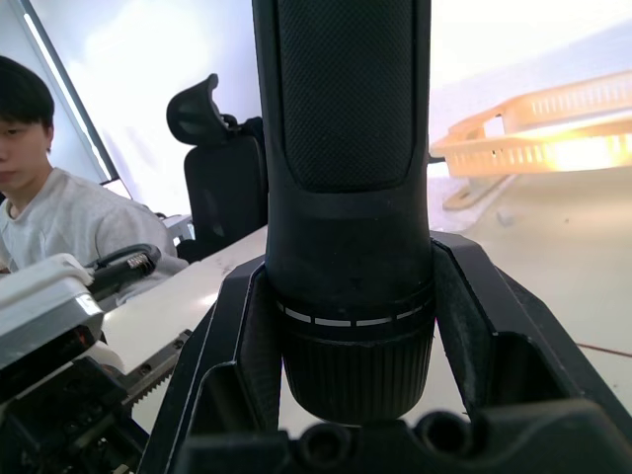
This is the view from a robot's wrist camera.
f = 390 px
Q1. I want to know how far the light shirt seen at [39, 197] is from the camera.
A1. 0.891m

Q2. Give me the direct distance from point [375, 379] to the light shirt seen at [39, 197].
A2. 1.047m

Q3. How long would a straight line from point [526, 165] to point [317, 394] be?
A3. 0.383m

Q4. If I'm looking through this camera, how far away is point [317, 394]?
A4. 0.089m

